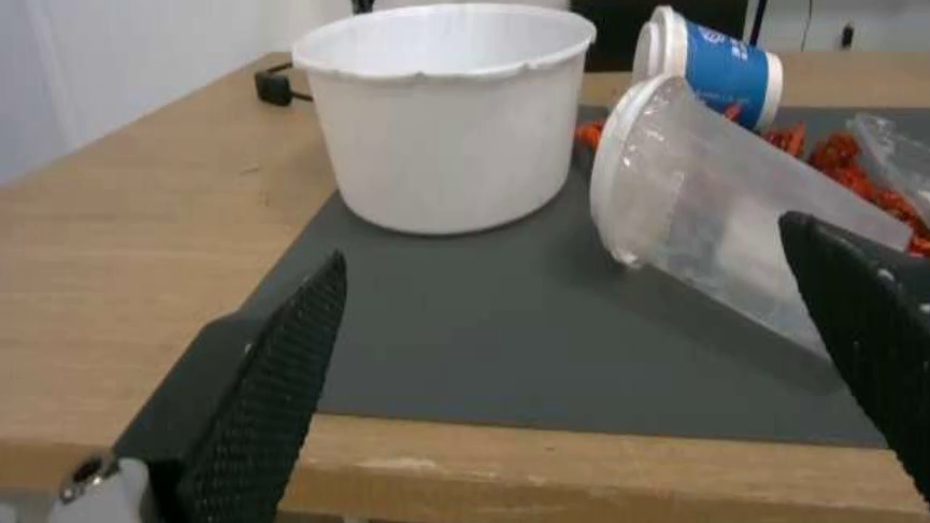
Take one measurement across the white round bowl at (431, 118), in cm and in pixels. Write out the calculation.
Actual size: about 17.8 cm
Endpoints: (318, 118), (575, 118)
Size in pixels = 575 - 318 = 257 px
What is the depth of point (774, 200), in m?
0.24
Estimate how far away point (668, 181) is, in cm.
26.5
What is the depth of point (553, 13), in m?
0.47
